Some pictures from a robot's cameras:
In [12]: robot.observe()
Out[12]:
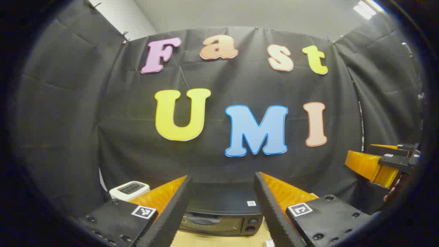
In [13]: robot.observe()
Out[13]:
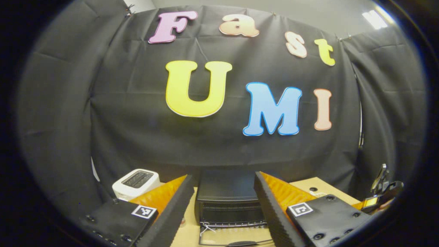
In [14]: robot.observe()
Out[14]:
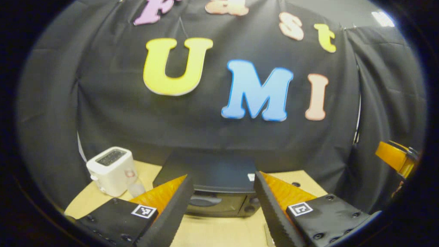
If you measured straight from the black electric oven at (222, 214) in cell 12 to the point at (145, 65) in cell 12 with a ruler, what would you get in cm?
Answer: Around 108.5 cm.
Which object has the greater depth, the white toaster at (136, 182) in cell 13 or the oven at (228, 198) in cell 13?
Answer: The white toaster sits farther back.
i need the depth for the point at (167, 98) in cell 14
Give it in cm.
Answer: I'd say 64.0 cm.
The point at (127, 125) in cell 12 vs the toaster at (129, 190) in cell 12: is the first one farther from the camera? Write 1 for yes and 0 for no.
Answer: 1
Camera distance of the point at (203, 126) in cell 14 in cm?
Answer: The depth is 70.9 cm.
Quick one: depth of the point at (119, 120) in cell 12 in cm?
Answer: The camera is 77.1 cm from the point at (119, 120) in cell 12.
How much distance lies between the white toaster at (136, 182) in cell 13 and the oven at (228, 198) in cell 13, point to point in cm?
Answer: They're about 35.4 cm apart.
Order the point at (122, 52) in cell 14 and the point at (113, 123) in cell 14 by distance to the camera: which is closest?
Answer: The point at (122, 52) in cell 14.
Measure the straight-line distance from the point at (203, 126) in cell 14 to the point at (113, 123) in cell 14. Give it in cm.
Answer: My estimate is 54.8 cm.
